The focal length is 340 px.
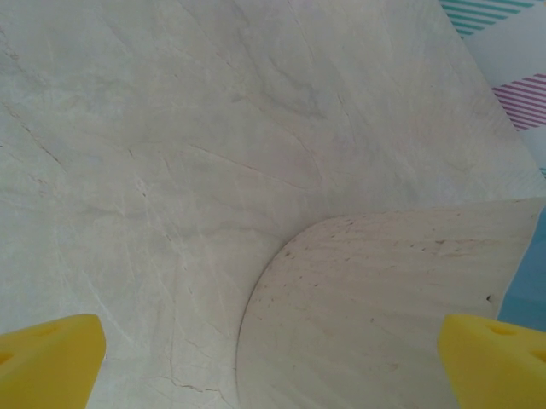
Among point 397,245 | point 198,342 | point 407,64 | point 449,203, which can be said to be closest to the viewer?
point 397,245

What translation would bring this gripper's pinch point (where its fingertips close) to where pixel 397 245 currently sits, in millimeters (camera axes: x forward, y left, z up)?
(86, -69, 14)

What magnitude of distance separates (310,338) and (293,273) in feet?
0.176

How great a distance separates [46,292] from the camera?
0.612 ft

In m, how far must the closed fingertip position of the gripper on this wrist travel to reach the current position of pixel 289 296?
0.128

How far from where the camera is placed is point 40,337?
0.074m

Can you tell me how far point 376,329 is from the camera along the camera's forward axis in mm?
153

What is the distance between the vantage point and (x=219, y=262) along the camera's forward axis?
24.0 cm

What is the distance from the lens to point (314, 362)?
17.8 cm

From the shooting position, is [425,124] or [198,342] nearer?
[198,342]

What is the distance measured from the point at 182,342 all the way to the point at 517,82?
0.509 metres

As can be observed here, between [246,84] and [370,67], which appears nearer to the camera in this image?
[246,84]

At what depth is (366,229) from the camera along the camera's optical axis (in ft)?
0.706

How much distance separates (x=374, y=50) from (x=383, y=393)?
0.307 metres

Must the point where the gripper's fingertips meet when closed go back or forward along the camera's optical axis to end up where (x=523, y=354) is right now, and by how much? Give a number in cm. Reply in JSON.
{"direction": "back", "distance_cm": 2.5}

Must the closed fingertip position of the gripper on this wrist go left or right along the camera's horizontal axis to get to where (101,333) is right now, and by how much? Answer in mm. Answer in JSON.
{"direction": "left", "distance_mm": 47}

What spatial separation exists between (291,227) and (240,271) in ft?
0.184

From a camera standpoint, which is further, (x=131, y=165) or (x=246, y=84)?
(x=246, y=84)

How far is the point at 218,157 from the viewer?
24.3 cm

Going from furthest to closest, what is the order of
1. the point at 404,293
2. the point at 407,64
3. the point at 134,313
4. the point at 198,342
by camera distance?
1. the point at 407,64
2. the point at 198,342
3. the point at 134,313
4. the point at 404,293

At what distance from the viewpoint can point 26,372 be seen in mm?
63

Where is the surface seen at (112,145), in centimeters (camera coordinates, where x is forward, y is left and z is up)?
(20.7, 9.7, 3.7)

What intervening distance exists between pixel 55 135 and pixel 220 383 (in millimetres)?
196

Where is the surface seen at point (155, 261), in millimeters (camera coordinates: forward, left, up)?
(218, 73, -36)

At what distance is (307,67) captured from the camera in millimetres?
287

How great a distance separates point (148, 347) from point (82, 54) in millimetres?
186

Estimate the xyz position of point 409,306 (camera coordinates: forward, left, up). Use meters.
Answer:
(0.146, -0.062, -0.044)
